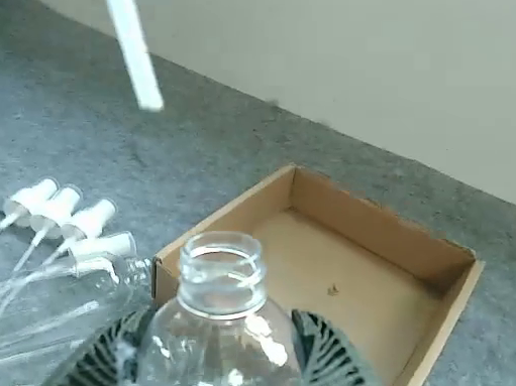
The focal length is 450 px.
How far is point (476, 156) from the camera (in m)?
0.43
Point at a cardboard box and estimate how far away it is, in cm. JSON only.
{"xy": [355, 265], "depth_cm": 33.5}
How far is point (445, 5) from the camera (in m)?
0.38
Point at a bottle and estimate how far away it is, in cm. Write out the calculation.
Location: (218, 371)
Edge pixels: (139, 352), (294, 352)
Size in pixels = 294 − 139 = 155 px
Actual size ≈ 3.7 cm
Depth = focal length × actual size / size in pixels = 450 × 3.7 / 155 = 10.7 cm
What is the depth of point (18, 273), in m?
0.29
